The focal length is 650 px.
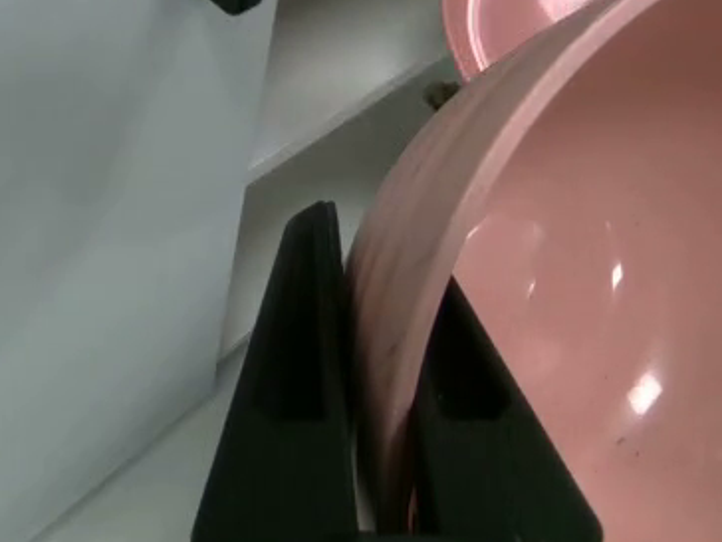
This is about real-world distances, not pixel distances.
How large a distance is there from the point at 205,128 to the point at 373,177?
511 millimetres

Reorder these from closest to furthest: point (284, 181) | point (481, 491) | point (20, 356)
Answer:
point (481, 491) → point (20, 356) → point (284, 181)

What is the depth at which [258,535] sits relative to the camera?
0.226 feet

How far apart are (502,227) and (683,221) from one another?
43mm

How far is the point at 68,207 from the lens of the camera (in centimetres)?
23.3

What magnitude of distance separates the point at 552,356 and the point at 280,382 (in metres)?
0.10

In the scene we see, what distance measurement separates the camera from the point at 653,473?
166mm

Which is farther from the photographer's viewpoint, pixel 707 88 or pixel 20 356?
pixel 20 356

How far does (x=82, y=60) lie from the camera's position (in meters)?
0.19

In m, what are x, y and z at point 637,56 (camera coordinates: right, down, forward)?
(0.050, -0.039, 0.124)

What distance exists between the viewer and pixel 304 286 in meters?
0.10

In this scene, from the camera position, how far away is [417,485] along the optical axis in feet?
0.25

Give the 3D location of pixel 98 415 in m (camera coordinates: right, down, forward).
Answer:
(-0.170, 0.094, 0.411)

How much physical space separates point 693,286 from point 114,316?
0.26m

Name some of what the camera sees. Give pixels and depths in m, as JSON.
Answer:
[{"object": "bowl", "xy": [671, 280], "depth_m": 0.166}]

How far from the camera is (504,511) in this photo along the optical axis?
2.74 inches

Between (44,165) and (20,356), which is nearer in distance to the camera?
(44,165)

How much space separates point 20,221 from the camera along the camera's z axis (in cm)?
21.8
